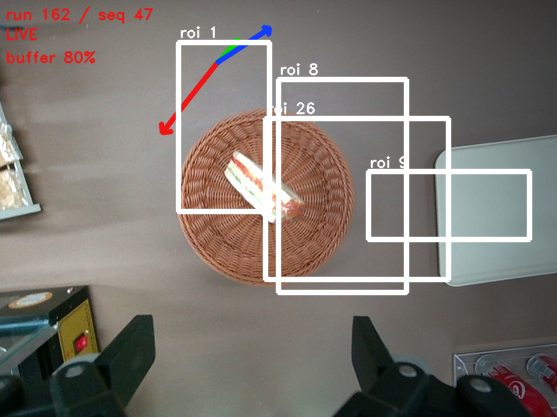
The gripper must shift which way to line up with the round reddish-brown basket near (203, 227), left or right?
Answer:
Left.
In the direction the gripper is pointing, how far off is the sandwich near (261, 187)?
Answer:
Approximately 35.4 cm.
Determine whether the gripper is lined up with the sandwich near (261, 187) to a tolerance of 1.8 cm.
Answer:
No.
